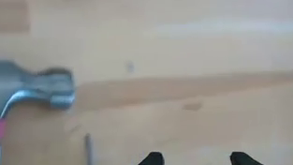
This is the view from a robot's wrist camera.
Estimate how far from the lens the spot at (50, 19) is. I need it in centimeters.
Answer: 16.7
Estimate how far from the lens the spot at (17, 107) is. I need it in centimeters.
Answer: 15.3
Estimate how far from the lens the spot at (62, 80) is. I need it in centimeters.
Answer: 14.9
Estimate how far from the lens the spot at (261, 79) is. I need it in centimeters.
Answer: 23.9
